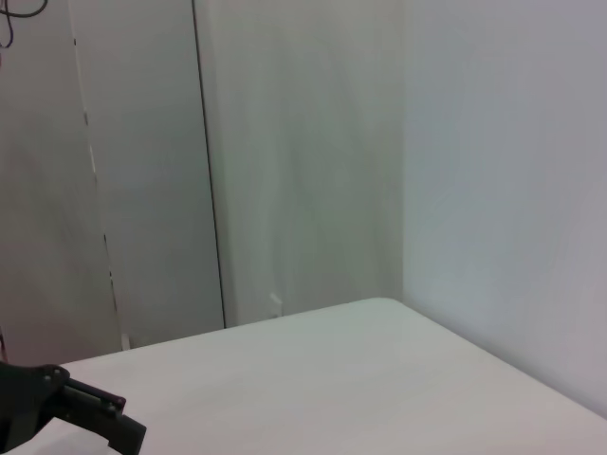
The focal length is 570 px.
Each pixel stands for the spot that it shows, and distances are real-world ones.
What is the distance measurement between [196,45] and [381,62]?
2.842 feet

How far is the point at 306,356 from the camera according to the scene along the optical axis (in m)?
0.648

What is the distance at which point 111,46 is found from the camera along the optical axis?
1.526m

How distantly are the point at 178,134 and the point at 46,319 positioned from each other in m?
0.638

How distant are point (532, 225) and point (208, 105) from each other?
118.0cm

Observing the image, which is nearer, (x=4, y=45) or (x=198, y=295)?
(x=4, y=45)

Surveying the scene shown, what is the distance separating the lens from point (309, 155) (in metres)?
1.112

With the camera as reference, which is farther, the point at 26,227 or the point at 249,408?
the point at 26,227

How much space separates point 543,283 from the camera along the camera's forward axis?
55.6cm

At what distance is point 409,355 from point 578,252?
21.6 centimetres

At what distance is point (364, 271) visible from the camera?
3.245 feet

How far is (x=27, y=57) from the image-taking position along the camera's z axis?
4.817 feet

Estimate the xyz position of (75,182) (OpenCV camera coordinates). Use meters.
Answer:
(-0.636, -0.127, 1.572)

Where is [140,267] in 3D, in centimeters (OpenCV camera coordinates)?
(-49.1, 11.2, 167.5)

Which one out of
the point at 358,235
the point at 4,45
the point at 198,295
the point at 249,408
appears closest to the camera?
the point at 249,408

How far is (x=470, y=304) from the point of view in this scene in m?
0.654

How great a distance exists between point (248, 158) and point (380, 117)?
0.553 m

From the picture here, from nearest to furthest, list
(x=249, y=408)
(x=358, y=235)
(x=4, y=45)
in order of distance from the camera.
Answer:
1. (x=249, y=408)
2. (x=358, y=235)
3. (x=4, y=45)

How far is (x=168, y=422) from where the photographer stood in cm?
52.8

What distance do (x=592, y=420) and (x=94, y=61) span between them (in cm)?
143.3

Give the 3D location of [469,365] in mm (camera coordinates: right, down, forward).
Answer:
(170, 146, 617)

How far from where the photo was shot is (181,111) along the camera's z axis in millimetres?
1612
